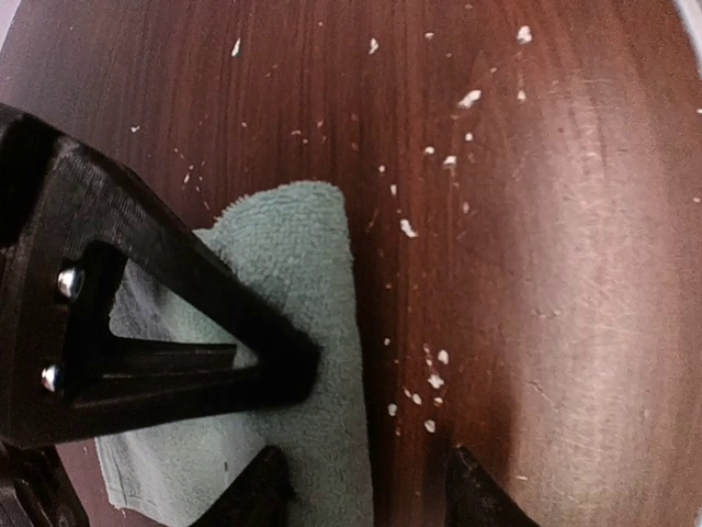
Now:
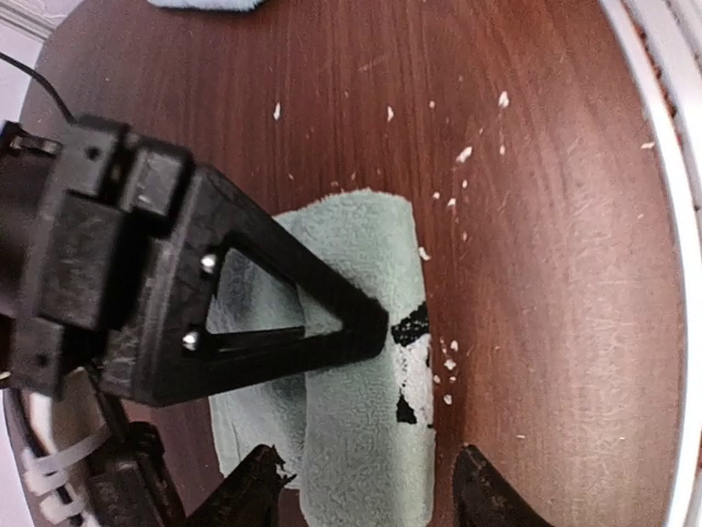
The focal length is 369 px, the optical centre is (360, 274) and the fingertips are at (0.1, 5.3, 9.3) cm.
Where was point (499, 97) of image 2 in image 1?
[519, 30]
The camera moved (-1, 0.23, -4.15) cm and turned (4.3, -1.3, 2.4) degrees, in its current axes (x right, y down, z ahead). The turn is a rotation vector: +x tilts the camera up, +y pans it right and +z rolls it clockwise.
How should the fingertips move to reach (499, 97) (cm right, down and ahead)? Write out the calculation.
In image 1: (519, 30)
Lens distortion: too large to triangulate
Estimated depth ≈ 14.5 cm
Right of the camera ≈ 6.3 cm
Down from the camera ≈ -8.0 cm
Offset = (right, down, depth) − fingertips = (6.3, -8.0, 14.5) − (0.1, 5.3, 9.3) = (6.2, -13.3, 5.2) cm
Between the fingers? no
